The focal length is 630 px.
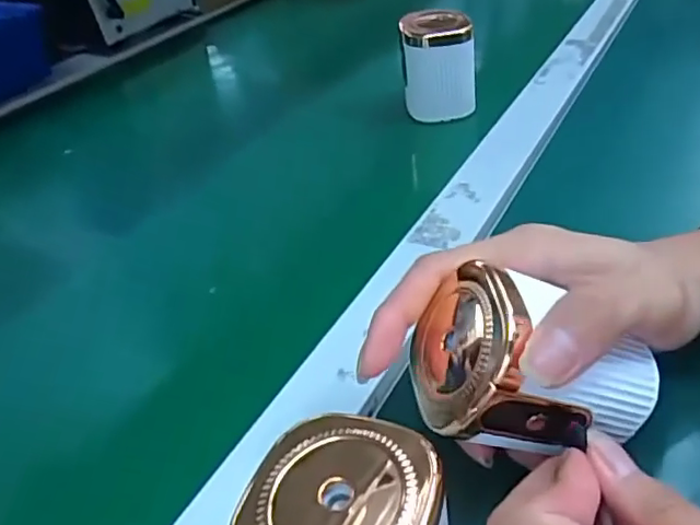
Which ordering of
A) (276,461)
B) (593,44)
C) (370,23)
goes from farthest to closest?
1. (370,23)
2. (593,44)
3. (276,461)

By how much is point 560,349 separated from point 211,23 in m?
0.656

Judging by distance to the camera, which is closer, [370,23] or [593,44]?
[593,44]

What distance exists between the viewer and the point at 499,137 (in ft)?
1.494

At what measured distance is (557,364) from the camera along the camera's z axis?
0.599ft

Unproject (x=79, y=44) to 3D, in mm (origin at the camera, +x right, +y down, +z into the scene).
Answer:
(-263, -221, 668)

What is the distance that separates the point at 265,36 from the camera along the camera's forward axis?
2.496 feet

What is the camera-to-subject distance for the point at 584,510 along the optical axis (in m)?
0.169

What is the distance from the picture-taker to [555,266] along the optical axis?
0.741ft

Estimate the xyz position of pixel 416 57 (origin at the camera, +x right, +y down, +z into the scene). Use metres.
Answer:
(0.050, -0.152, 0.452)

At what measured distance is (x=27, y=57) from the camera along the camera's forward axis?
1.938ft

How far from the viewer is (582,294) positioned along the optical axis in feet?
0.619

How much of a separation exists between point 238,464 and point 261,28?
605 millimetres

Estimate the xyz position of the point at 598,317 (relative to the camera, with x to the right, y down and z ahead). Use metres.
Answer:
(0.077, 0.017, 0.184)

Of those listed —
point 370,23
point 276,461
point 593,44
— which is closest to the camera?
point 276,461

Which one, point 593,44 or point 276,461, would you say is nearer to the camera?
point 276,461

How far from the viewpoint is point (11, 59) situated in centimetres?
57.9

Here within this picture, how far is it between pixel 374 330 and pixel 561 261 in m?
0.074

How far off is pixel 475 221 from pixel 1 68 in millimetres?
438

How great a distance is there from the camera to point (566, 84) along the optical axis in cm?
49.8

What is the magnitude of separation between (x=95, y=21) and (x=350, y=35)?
289 millimetres

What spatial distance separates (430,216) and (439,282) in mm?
158
